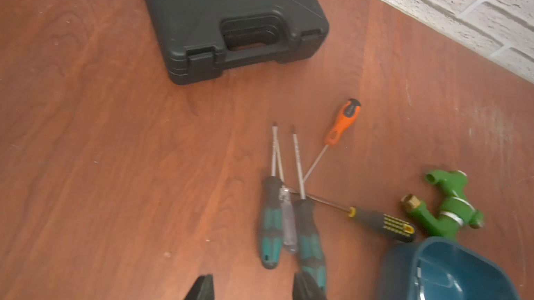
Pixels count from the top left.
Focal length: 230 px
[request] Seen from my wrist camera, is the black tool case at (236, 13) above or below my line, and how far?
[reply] Jog 96 mm up.
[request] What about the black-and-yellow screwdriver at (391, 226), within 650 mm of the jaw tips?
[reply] yes
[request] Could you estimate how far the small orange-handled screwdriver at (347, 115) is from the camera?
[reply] 357 mm.
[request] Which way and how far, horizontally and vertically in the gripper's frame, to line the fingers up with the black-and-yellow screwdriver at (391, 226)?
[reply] Move the gripper 186 mm right and 150 mm down.
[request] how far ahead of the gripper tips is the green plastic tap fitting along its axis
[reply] About 208 mm, forward only.
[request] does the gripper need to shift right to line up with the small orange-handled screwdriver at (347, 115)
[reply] yes
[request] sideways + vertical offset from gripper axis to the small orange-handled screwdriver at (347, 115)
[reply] Move 140 mm right and 34 mm down.
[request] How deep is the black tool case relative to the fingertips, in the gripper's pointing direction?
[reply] 285 mm in the pointing direction.
